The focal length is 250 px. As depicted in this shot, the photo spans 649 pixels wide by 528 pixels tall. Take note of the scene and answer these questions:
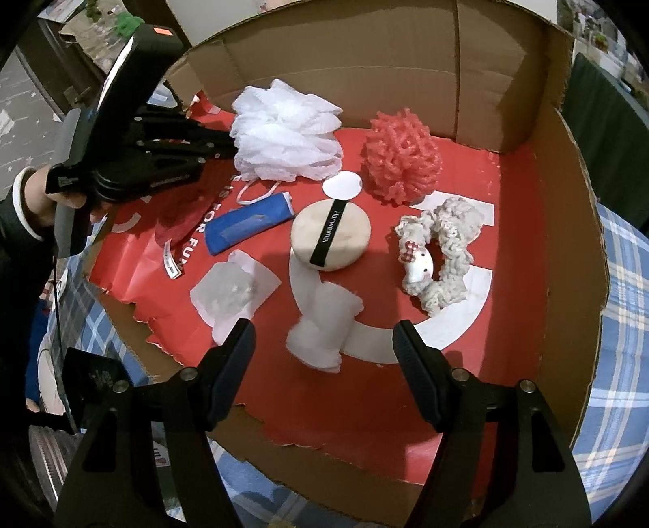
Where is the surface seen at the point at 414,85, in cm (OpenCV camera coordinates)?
(7.4, -13.9, 15.5)

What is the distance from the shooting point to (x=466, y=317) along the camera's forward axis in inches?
4.95

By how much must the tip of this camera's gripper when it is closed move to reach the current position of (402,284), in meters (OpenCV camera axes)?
(0.047, -0.021, 0.017)

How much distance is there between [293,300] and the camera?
159 mm

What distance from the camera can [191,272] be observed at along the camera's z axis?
196mm

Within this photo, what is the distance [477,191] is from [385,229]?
0.081 metres

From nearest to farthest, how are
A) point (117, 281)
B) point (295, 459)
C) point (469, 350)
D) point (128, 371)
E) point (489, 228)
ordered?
point (295, 459)
point (469, 350)
point (489, 228)
point (128, 371)
point (117, 281)

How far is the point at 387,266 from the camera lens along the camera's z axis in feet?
0.504

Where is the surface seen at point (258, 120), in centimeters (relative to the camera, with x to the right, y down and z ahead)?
(-4.7, -10.2, 16.0)

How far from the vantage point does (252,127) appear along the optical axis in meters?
0.160

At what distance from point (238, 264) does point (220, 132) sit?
13.3cm

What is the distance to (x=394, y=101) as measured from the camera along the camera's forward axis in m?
0.178

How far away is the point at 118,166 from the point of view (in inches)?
4.42

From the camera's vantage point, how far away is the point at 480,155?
0.172 meters

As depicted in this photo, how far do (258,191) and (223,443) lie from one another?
19.7cm

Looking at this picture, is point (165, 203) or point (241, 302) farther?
point (165, 203)

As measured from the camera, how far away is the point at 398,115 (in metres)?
0.159

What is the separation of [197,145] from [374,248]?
0.522ft

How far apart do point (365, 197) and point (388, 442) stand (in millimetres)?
165

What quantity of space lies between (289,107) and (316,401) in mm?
201

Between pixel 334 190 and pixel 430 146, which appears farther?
pixel 334 190

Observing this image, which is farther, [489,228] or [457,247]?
[489,228]

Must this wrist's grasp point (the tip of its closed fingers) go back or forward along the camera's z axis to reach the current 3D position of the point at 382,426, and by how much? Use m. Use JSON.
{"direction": "back", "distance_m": 0.019}

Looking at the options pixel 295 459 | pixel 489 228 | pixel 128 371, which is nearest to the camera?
pixel 295 459

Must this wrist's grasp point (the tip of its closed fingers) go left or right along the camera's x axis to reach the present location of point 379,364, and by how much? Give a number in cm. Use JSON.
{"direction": "right", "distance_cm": 3.1}

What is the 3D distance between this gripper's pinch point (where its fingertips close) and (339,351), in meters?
0.020

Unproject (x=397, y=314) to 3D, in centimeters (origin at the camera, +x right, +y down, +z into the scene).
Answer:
(4.4, 3.2, 13.9)
